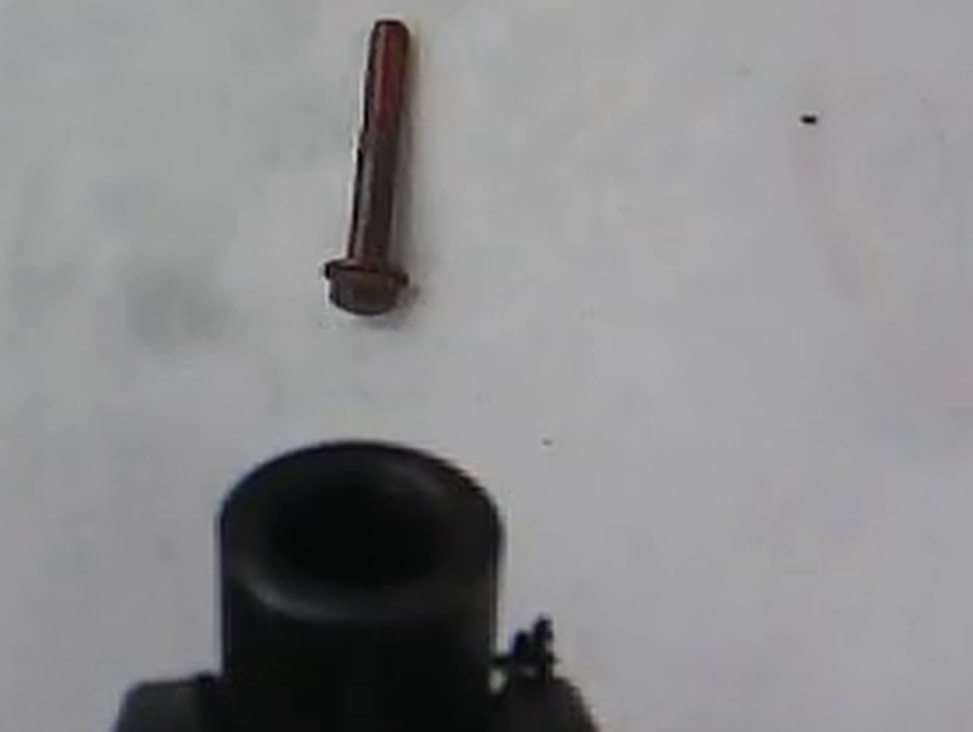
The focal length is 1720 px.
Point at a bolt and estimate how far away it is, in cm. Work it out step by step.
Location: (372, 162)
Endpoints: (366, 317), (371, 26)
Size in pixels = √((371 - 366)² + (317 - 26)²) = 291 px
Real size ≈ 7.6 cm
Distance = focal length × real size / size in pixels = 1720 × 7.6 / 291 = 44.9 cm
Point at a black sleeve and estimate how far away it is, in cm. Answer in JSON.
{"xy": [358, 558], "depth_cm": 11.1}
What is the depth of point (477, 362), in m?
0.411
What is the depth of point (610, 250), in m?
0.405
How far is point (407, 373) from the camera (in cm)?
41.6
